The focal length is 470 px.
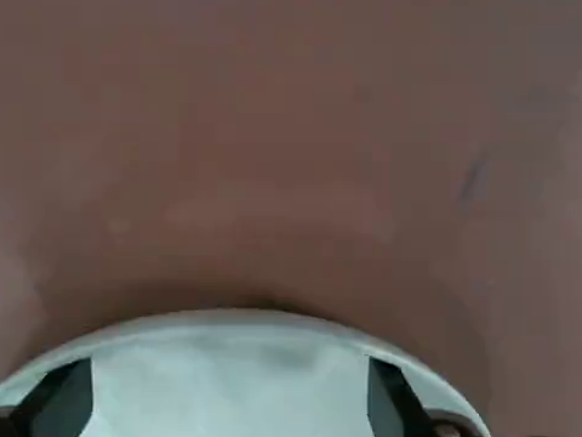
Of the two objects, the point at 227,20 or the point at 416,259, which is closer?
the point at 227,20

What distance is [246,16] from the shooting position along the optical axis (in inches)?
4.38

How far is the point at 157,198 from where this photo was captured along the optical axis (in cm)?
12.9

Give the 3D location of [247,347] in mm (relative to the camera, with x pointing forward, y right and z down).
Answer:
(146, -14, 40)

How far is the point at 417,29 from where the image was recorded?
0.388 feet

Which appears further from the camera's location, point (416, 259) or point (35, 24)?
point (416, 259)

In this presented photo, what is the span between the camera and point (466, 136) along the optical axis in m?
0.13

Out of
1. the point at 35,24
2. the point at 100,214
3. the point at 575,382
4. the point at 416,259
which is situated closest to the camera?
the point at 35,24

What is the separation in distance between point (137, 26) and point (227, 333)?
0.268 ft

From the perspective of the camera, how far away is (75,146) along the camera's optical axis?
12.0 centimetres

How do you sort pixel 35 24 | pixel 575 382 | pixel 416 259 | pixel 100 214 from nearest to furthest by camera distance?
pixel 35 24
pixel 100 214
pixel 416 259
pixel 575 382

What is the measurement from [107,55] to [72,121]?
2.0 cm

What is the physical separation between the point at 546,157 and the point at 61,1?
0.444 ft

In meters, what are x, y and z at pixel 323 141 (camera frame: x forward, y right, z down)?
(0.128, 0.009, -0.021)

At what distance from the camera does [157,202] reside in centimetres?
13.0

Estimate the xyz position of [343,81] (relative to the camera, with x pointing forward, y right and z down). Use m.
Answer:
(0.122, 0.013, -0.035)

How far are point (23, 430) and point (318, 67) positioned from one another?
0.11m

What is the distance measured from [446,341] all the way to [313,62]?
108mm

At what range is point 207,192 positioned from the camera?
130 mm

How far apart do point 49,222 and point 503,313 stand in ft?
0.49

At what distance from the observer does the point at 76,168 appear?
0.402 ft

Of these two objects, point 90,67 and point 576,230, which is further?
point 576,230

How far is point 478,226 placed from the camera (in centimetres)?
14.8
